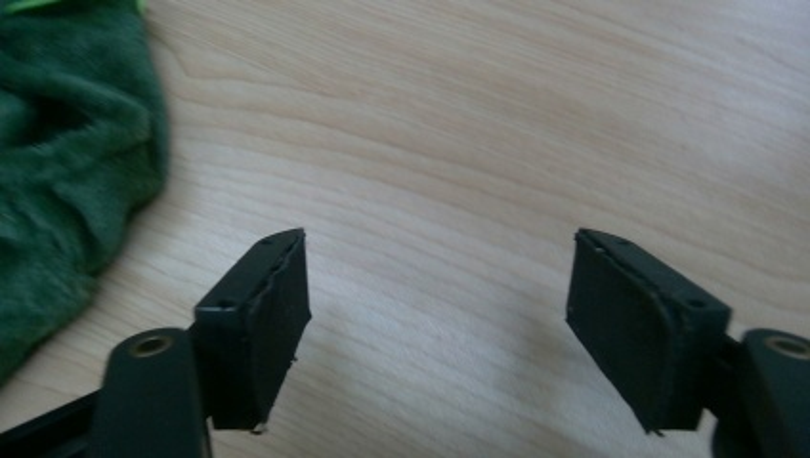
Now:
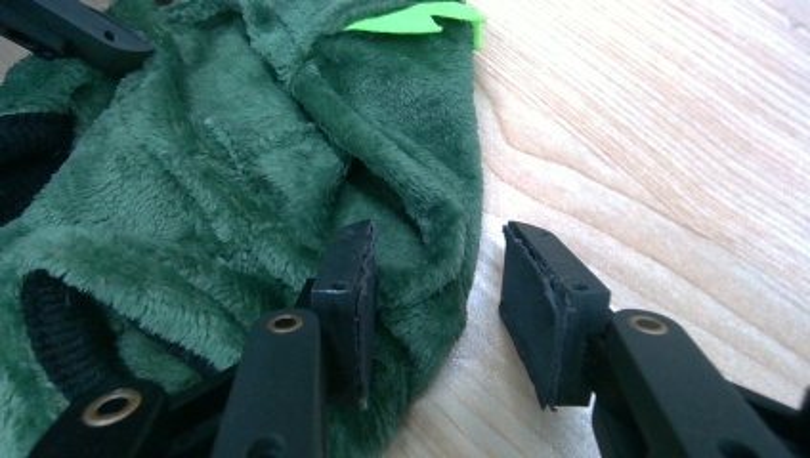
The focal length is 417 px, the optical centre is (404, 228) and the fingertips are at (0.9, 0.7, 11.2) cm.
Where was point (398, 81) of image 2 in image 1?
[64, 39]
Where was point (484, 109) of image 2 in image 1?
[166, 56]
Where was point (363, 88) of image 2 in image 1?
[37, 51]
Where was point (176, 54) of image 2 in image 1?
out of view
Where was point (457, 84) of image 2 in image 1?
[122, 35]
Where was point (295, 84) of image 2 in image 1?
out of view
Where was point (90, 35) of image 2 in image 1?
out of view
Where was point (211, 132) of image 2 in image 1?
out of view
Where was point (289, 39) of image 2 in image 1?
out of view
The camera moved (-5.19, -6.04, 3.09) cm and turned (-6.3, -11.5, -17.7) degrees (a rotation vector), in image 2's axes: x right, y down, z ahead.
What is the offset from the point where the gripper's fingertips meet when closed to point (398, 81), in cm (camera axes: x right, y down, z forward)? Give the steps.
Same point in image 1: (64, 39)
Lens distortion: small
With the camera's turn undone = (64, 39) rotated by (6.3, 11.5, 17.7) degrees = (240, -72)
Parallax in x = 240 - 398 = -158 px
Pixels from centre = 240 - 404 = -164 px
Depth = (focal length · move right - pixels from centre · move ahead) / parallax = (417 · (-5.19) - (-164) · 3.09) / (-158) = (-2164.23 - (-506.76)) / (-158) = -1657.47 / (-158) = 10.5 cm
Right of the camera = (x - centre x) · depth / focal length = (398 - 404) · 10.5 / 417 = -0.2 cm
Down from the camera = (y - centre y) · depth / focal length = (81 - 228) · 10.5 / 417 = -3.7 cm
Offset = (right, down, depth) - fingertips = (-0.2, -3.7, 10.5) - (0.9, 0.7, 11.2) = (-1.1, -4.4, -0.7) cm
Is that point where the fingertips would close? no
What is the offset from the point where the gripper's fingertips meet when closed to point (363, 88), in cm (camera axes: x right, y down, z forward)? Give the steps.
Same point in image 1: (37, 51)
Lens distortion: small
With the camera's turn undone = (37, 51) rotated by (6.3, 11.5, 17.7) degrees = (215, -65)
Parallax in y = -65 - 88 = -153 px
Pixels from centre = -65 - 228 = -293 px
Depth = (focal length · move down - pixels from centre · move ahead) / parallax = (417 · (-6.04) - (-293) · 3.09) / (-153) = (-2518.68 - (-905.37)) / (-153) = -1613.31 / (-153) = 10.5 cm
Right of the camera = (x - centre x) · depth / focal length = (363 - 404) · 10.5 / 417 = -1.0 cm
Down from the camera = (y - centre y) · depth / focal length = (88 - 228) · 10.5 / 417 = -3.5 cm
Offset = (right, down, depth) - fingertips = (-1.0, -3.5, 10.5) - (0.9, 0.7, 11.2) = (-1.9, -4.2, -0.7) cm
Is that point where the fingertips would close? no
